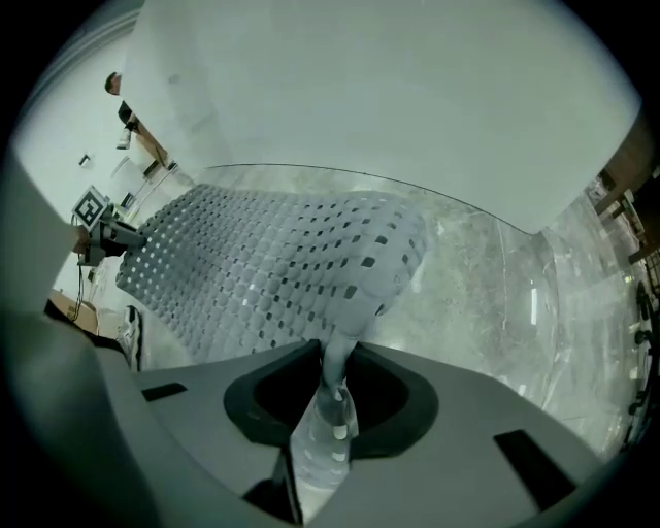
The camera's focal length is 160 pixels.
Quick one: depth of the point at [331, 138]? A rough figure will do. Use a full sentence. Looking through the camera, the point at [331, 138] is about 242 mm away.
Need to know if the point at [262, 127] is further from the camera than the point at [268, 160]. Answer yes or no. No
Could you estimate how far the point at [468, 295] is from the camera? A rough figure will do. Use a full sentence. The point at [468, 295] lies at roughly 167 mm from the camera.
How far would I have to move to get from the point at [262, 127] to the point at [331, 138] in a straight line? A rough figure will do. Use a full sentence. The Euclidean distance from the point at [262, 127] to the point at [331, 138] measures 174 mm.
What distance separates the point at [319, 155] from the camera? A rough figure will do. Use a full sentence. By my estimate, the point at [319, 155] is 284 mm from the camera.
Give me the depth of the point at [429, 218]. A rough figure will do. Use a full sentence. The depth of the point at [429, 218] is 218 mm.
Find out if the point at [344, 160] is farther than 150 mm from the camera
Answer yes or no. Yes
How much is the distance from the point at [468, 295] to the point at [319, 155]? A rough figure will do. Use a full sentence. distance from the point at [468, 295] to the point at [319, 155] is roughly 362 mm
